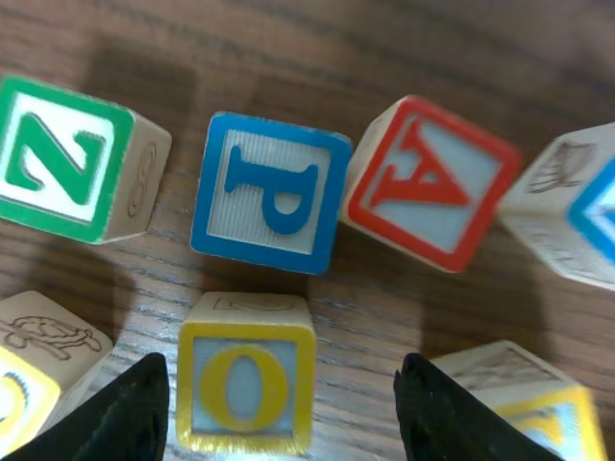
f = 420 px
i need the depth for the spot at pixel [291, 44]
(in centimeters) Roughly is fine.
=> Around 12 centimeters.
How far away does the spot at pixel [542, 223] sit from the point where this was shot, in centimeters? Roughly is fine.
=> Roughly 10 centimeters from the viewpoint.
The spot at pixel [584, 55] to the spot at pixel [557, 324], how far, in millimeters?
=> They're about 77 millimeters apart.
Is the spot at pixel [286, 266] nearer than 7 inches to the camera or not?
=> yes
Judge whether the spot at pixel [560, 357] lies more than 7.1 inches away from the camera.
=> no
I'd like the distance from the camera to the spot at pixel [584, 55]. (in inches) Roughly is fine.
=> It's about 5 inches away.
